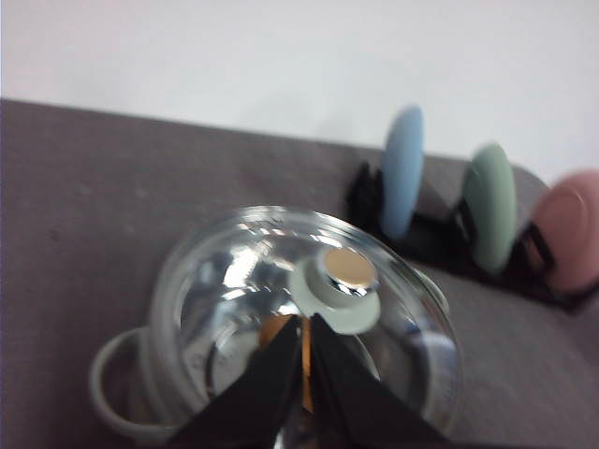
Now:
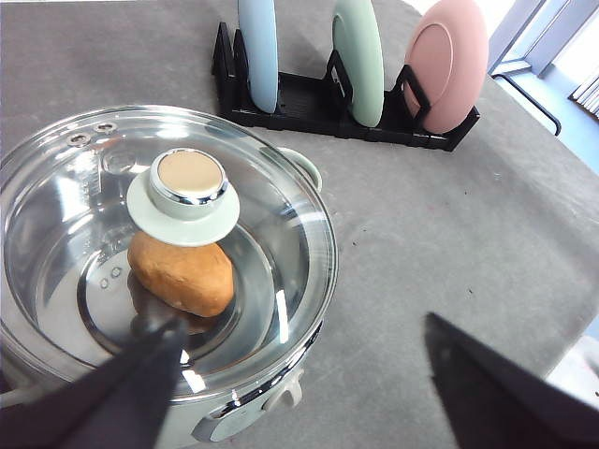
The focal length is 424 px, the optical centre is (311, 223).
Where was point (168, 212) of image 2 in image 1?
[319, 295]
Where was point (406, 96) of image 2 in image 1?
[529, 252]
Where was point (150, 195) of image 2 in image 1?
[308, 279]
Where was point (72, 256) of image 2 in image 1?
[216, 324]
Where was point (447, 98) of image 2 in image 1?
[576, 262]
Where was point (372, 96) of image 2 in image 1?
[499, 244]
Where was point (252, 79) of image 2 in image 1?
[385, 210]
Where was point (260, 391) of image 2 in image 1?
out of view
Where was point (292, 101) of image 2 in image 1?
[414, 235]
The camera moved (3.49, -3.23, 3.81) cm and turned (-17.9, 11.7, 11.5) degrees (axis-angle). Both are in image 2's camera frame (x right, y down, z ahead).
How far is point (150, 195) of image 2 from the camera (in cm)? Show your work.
Same point in image 1: (308, 279)
Lens distortion: small
Without the rotation = (308, 279) rotated by (17.9, -11.7, -11.5) degrees = (218, 154)
Disparity in x = 218 − 150 = 68 px
Pixels from centre = 218 − 311 = -93 px
Depth = (focal length × move right − pixels from centre × move ahead) / disparity = (424 × 3.49 − (-93) × 3.81) / 68 = (1479.76 − (-354.33)) / 68 = 1834.09 / 68 = 27.0 cm
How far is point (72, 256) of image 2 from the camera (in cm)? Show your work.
Same point in image 1: (216, 324)
Lens distortion: small
Without the rotation = (216, 324) rotated by (17.9, -11.7, -11.5) degrees = (134, 219)
Disparity in x = 134 − 72 = 62 px
Pixels from centre = 134 − 311 = -177 px
Depth = (focal length × move right − pixels from centre × move ahead) / disparity = (424 × 3.49 − (-177) × 3.81) / 62 = (1479.76 − (-674.37)) / 62 = 2154.13 / 62 = 34.7 cm
